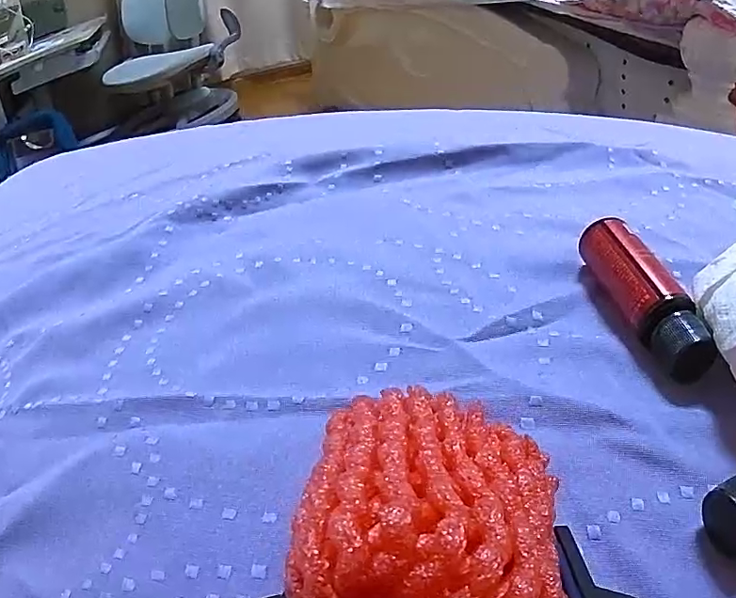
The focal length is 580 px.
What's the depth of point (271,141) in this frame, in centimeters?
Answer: It's about 36.5 cm away.
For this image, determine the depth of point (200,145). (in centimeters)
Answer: Close to 39.1 cm.
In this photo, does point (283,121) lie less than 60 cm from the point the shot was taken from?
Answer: yes
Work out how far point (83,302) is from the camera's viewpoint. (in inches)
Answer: Close to 9.7 in.
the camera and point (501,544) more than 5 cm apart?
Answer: yes
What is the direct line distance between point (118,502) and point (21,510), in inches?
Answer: Approximately 1.6 in.
